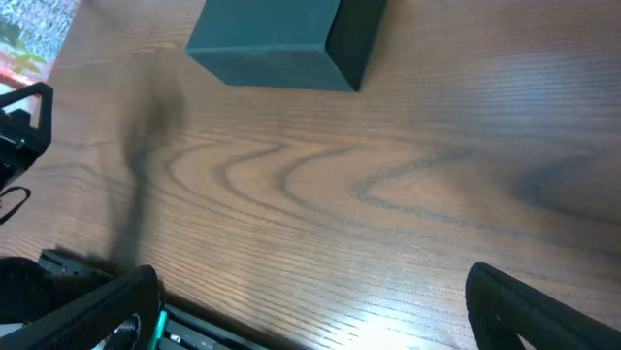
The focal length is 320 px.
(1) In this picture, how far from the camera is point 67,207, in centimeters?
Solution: around 58 centimeters
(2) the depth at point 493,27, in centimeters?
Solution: around 30 centimeters
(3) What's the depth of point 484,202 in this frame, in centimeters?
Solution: around 26 centimeters
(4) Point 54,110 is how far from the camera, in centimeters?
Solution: around 74 centimeters
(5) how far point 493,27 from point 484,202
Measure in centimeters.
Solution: around 17 centimeters
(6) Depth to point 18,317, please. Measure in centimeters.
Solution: around 31 centimeters
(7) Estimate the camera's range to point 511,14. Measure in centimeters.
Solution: around 29 centimeters
